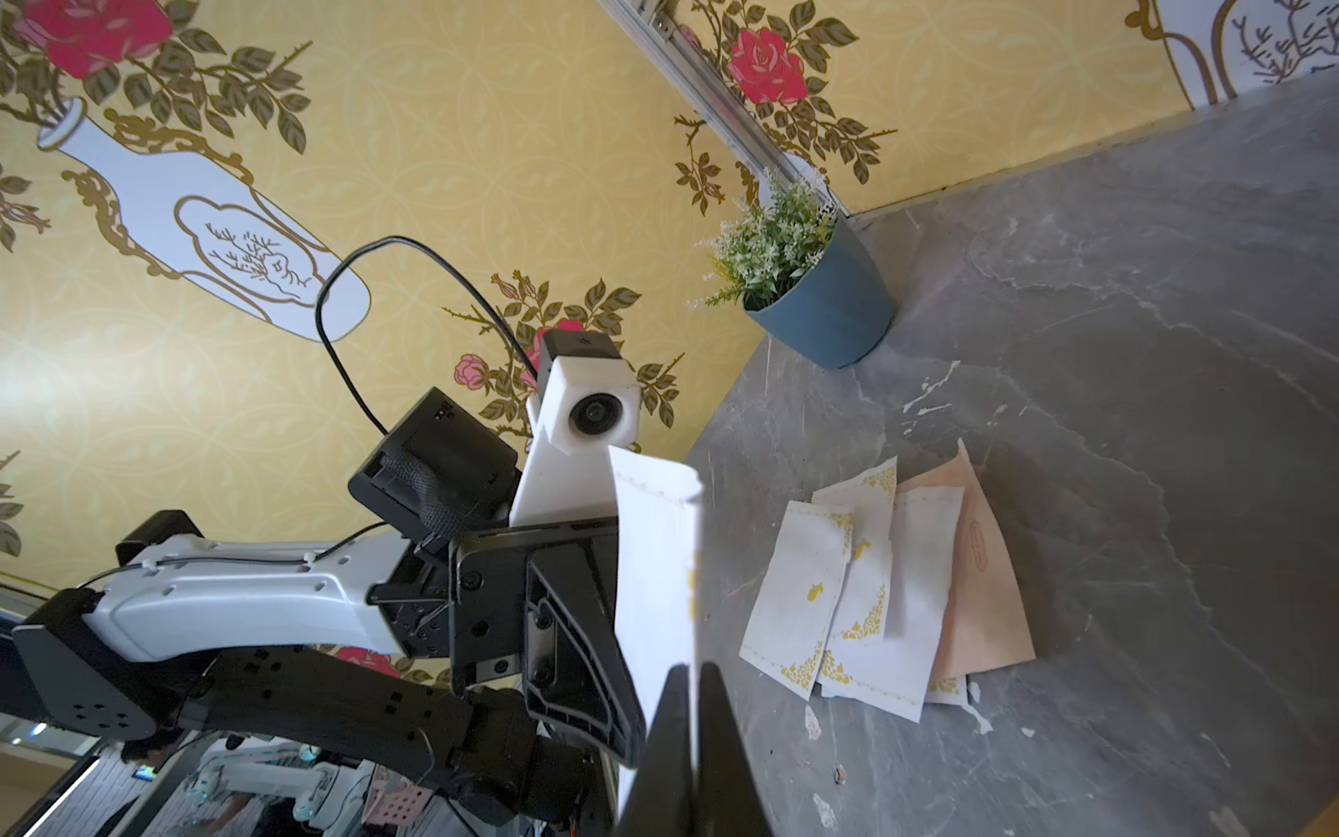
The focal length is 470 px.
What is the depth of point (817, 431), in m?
0.510
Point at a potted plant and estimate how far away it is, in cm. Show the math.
Pixel: (792, 259)
Opposite edges: (731, 221), (875, 345)
Size in the image = √((875 - 731)² + (345 - 221)²) = 190 px
True size ≈ 19.3 cm
Depth = focal length · true size / size in the image = 470 · 19.3 / 190 = 47.7 cm
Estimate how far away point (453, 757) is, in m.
0.412
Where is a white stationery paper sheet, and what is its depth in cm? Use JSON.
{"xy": [881, 675], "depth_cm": 30.7}
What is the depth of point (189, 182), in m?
0.549
